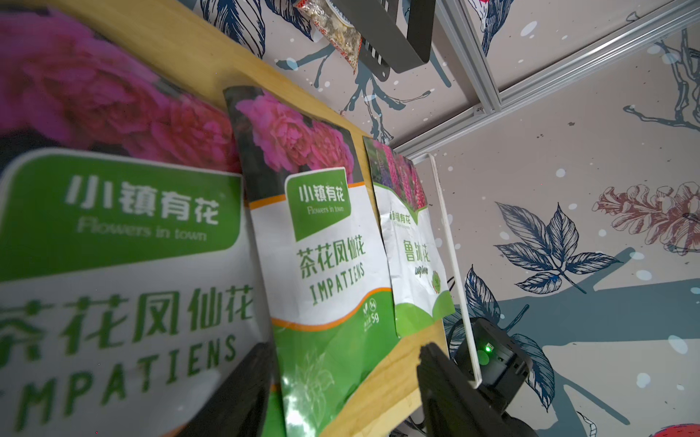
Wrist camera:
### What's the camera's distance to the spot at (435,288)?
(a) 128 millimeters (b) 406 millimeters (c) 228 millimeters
(c) 228 millimeters

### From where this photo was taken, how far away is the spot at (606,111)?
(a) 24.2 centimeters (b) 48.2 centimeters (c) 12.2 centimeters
(b) 48.2 centimeters

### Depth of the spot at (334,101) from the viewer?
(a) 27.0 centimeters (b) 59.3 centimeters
(b) 59.3 centimeters

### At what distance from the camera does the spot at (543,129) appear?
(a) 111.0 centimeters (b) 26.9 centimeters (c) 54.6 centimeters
(c) 54.6 centimeters

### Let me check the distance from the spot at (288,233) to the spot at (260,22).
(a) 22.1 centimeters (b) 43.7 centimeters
(b) 43.7 centimeters

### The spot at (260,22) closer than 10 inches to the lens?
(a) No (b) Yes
(a) No

